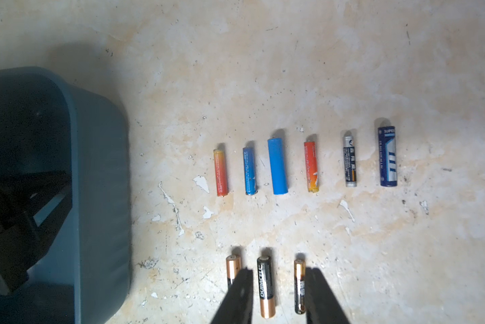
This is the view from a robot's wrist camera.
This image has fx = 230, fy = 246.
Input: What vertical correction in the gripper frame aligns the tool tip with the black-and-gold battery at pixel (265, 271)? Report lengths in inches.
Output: Down 3.8 in.
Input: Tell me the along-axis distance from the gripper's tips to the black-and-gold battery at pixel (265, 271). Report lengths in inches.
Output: 3.1 in.
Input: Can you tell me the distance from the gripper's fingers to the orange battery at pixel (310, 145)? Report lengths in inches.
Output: 5.1 in.
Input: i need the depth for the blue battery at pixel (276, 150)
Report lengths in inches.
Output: 8.2 in.
